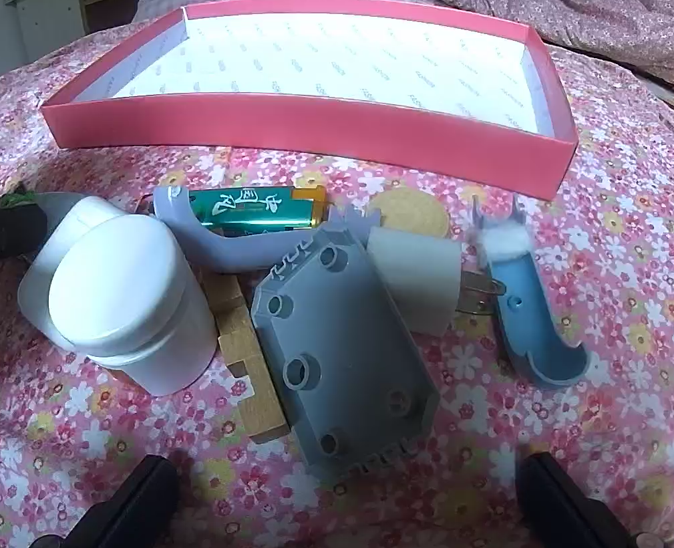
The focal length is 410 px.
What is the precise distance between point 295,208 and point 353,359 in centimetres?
6.9

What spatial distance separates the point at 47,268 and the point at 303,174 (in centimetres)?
11.1

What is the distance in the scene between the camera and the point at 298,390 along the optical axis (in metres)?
0.106

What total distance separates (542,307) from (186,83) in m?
0.245

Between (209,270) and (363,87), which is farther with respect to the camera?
(363,87)

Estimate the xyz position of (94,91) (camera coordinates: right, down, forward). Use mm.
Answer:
(-162, -131, 225)

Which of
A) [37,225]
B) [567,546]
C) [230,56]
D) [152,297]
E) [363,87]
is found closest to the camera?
[567,546]

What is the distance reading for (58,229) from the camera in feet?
0.438

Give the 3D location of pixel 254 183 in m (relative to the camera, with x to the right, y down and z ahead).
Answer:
(-0.036, -0.040, 0.173)

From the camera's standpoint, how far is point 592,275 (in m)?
0.140

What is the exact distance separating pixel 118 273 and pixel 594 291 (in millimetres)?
159

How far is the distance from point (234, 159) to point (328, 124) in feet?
0.160

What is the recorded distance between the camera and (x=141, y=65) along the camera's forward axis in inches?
10.30

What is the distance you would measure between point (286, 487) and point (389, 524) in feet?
0.096

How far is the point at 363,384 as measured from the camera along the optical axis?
9.9 cm

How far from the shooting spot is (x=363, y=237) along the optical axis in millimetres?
121

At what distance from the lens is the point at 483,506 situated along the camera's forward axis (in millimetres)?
93

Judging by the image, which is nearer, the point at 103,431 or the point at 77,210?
the point at 103,431

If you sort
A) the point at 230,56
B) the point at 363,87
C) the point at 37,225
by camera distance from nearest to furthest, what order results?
the point at 37,225 → the point at 363,87 → the point at 230,56

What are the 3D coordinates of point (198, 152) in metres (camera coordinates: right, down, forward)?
(-0.068, -0.062, 0.190)

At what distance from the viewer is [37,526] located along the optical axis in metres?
0.087

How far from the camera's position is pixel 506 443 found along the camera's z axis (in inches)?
4.09

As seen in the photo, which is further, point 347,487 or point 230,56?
point 230,56
